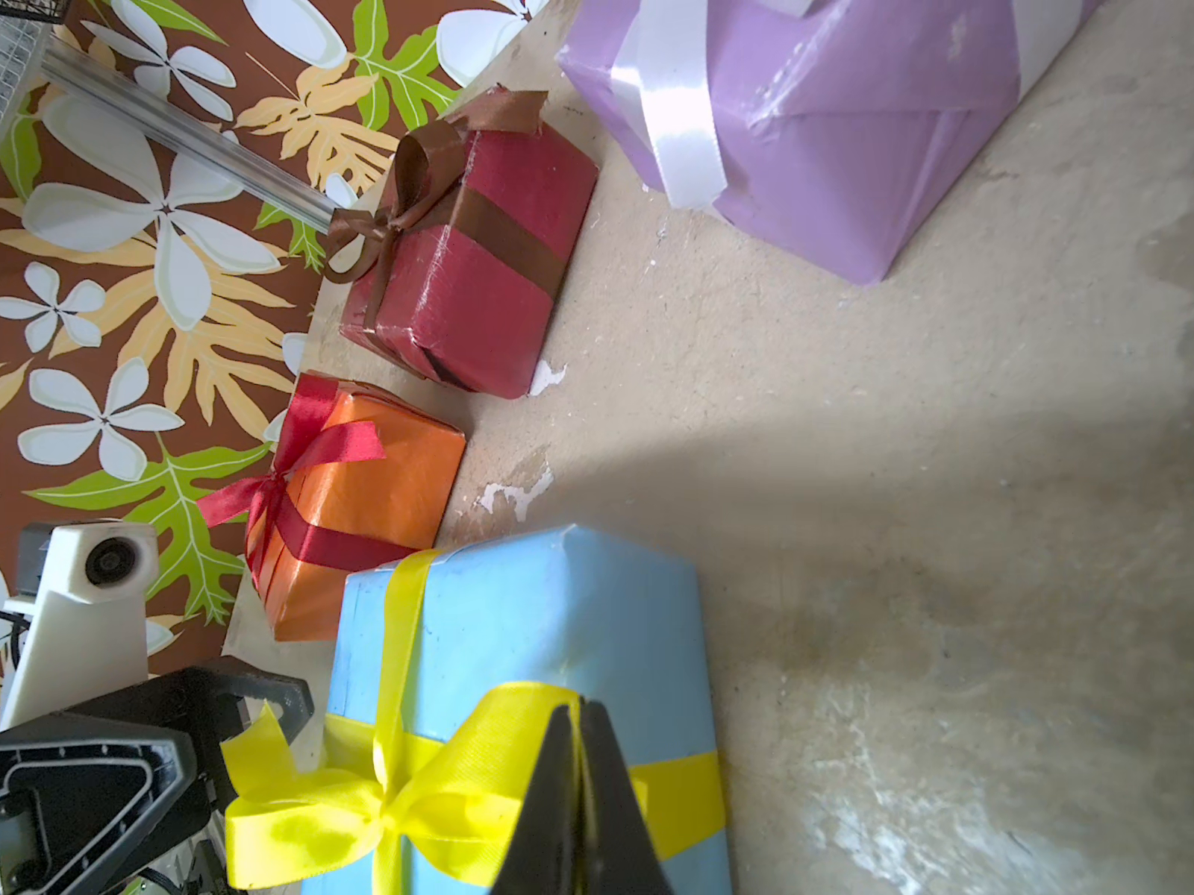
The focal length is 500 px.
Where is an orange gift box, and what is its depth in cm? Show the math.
Pixel: (345, 508)
Opposite edges: (259, 594), (410, 405)
Size in pixels = sqrt((410 - 259)^2 + (594 - 405)^2) = 242 px
Physical size ≈ 13.8 cm
Distance from the camera = focal length * physical size / size in pixels = 500 * 13.8 / 242 = 28.5 cm
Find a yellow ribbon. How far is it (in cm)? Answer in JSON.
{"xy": [340, 799], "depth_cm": 15.1}
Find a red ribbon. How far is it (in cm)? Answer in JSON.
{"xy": [310, 445], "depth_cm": 29.7}
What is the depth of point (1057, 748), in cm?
11.5
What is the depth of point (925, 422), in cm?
15.0
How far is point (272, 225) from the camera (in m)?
0.76
